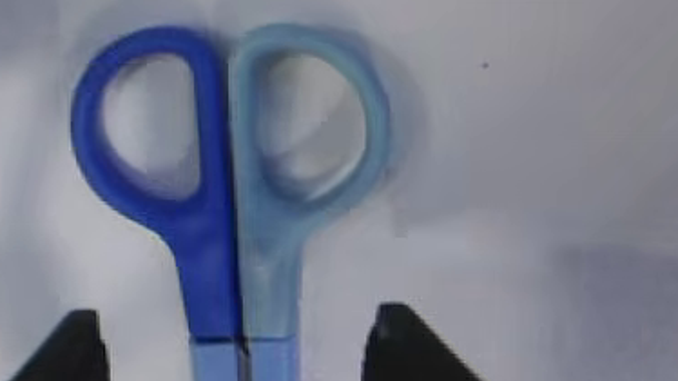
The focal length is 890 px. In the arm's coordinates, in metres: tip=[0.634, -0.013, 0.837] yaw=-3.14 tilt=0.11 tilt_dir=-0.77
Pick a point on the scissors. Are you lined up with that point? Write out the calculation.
Scissors: pixel (229, 271)
Spot straight below the gripper: (240, 233)
Gap right in the picture ≈ -0.001 m
Gap up in the picture ≈ -0.007 m
Picture right, in the arm's axes = (cos(yaw), sin(yaw)) = (cos(-3.14), sin(-3.14)) = (-1.000, -0.002)
Picture up, in the arm's axes = (-sin(yaw), cos(yaw)) = (0.002, -1.000)
Move = gap right · picture right + gap up · picture up = -0.001 · (-1.000, -0.002) + (-0.007) · (0.002, -1.000) = (0.001, 0.007) m
Goal = tip + move = (0.634, -0.013) + (0.001, 0.007) = (0.635, -0.006) m
Length of the move = √(0.001² + 0.007²) = 0.007 m
Lined up (within 0.02 m)? 0.007 < 0.02, so yes
